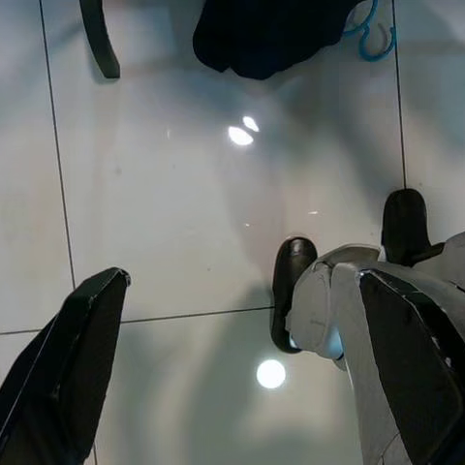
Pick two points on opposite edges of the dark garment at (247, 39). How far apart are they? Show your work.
Actual span ~ 20.9 cm
Endpoints: (193, 39), (339, 39)
Span in pixels = 339 - 193 = 146 px
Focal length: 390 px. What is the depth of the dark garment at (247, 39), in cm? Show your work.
Depth = focal length * actual span / span in pixels = 390 * 20.9 / 146 = 55.8 cm
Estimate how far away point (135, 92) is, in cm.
56.3
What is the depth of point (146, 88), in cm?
56.2
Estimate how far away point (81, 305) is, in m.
0.08
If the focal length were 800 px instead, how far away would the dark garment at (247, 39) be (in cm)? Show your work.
Depth = focal length * actual span / span in pixels = 800 * 20.9 / 146 = 114.5 cm
